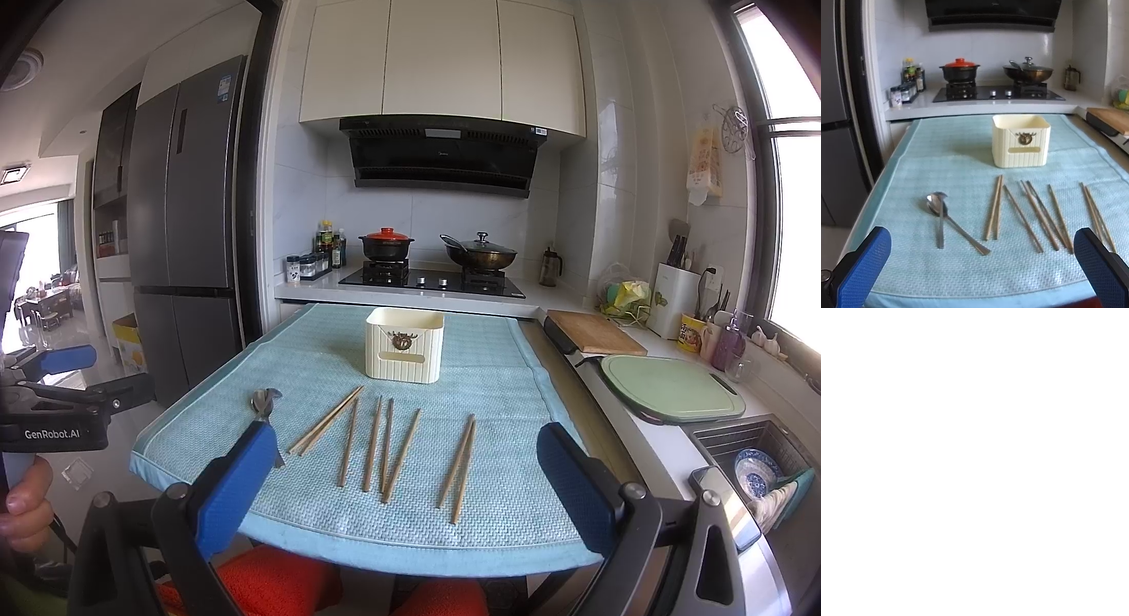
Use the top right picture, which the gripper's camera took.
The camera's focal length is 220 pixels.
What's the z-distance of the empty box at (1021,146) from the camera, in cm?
around 61.5 cm
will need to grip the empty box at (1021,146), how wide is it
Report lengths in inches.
around 6.7 in
